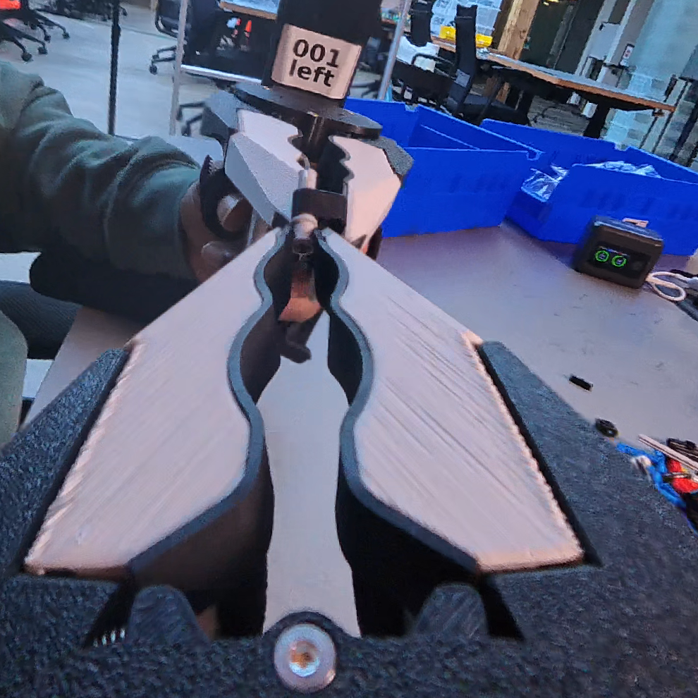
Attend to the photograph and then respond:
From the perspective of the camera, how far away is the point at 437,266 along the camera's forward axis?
57.3cm

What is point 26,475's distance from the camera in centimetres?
7.2

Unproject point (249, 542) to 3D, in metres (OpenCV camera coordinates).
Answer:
(-0.013, 0.024, 0.075)

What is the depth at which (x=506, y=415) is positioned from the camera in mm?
86

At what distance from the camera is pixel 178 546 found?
0.067 meters

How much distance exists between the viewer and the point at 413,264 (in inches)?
22.19

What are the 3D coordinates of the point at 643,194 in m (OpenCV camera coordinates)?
(0.361, -0.197, 0.712)

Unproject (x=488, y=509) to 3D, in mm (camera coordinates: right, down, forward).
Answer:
(17, 19, 73)

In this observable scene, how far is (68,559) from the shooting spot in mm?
65

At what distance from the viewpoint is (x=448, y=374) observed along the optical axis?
92mm

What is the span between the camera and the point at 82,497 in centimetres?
7.1

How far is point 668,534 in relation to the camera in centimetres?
7.2
